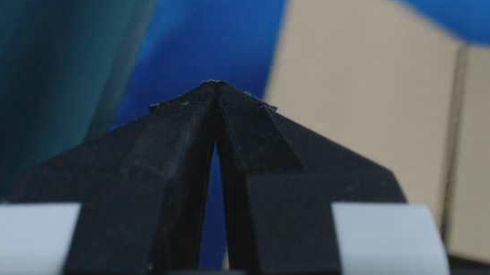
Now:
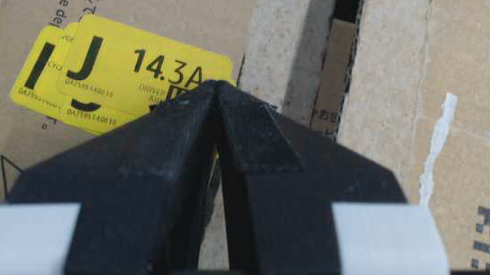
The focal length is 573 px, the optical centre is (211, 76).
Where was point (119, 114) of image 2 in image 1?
out of view
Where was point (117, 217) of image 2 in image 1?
on the gripper
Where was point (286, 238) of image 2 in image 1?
on the gripper
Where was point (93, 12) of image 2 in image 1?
out of view
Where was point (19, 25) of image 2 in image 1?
out of view
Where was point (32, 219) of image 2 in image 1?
on the gripper
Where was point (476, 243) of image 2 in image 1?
out of view
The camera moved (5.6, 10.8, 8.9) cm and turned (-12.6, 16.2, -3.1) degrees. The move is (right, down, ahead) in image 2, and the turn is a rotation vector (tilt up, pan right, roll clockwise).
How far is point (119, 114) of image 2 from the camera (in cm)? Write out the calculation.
In image 1: out of view, so can't triangulate
Depth by eye: about 18.8 cm
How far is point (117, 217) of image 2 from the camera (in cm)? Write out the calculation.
In image 1: it moves with the camera, so can't triangulate
Depth by eye: about 7.1 cm
